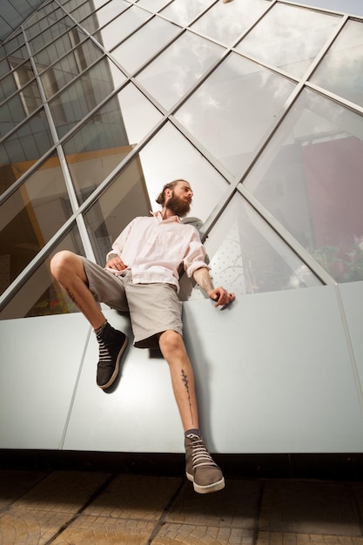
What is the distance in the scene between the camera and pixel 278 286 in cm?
264

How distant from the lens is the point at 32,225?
4.01 m

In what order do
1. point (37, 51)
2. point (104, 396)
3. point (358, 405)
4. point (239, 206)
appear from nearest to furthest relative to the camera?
point (358, 405)
point (104, 396)
point (239, 206)
point (37, 51)

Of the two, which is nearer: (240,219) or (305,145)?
(240,219)

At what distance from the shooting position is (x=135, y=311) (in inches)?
92.4

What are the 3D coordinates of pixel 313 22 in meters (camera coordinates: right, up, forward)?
(2.21, 4.17, 6.08)

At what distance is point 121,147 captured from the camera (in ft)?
15.3

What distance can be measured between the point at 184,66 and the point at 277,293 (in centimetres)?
493

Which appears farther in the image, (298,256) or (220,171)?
(220,171)

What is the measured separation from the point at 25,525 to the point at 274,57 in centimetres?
625

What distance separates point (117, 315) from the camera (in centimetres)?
257

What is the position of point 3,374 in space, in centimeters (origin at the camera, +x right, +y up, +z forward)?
(-121, -70, 249)

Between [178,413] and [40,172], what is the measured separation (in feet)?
12.5

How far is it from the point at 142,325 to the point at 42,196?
2772 millimetres

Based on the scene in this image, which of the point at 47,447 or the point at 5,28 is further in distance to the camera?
the point at 5,28

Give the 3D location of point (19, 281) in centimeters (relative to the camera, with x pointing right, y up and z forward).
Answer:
(-148, -8, 334)

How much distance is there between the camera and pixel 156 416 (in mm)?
2062

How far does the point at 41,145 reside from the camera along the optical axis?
5.28m

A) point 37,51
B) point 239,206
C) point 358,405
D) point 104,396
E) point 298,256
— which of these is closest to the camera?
point 358,405

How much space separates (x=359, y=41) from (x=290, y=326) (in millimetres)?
5084

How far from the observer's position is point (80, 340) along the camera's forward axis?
2514 mm

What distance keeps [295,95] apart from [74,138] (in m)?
3.07

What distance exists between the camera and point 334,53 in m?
5.17
